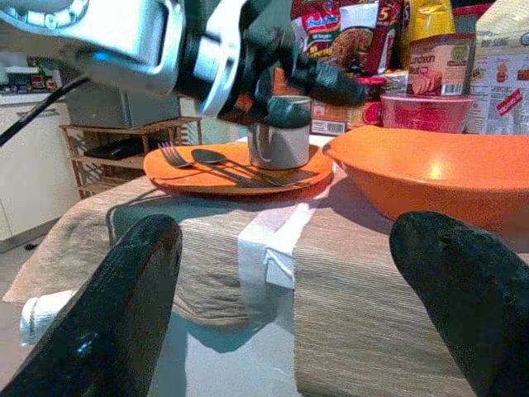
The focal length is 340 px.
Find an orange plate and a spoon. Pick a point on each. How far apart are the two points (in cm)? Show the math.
Orange plate: pixel (239, 169), depth ~ 40.0 cm
Spoon: pixel (206, 155), depth ~ 45.7 cm
Difference in the image plane ~ 5.4 cm
Depth difference = 45.7 - 40.0 = 5.7 cm
Distance = sqrt(difference in the image plane**2 + depth difference**2) = sqrt(5.4**2 + 5.7**2) = 7.9 cm
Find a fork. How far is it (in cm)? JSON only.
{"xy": [169, 153], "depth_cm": 44.0}
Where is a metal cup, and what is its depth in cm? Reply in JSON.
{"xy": [279, 140], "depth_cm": 39.3}
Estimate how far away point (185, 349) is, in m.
0.370
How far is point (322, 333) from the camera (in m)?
0.245
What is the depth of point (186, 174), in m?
0.383
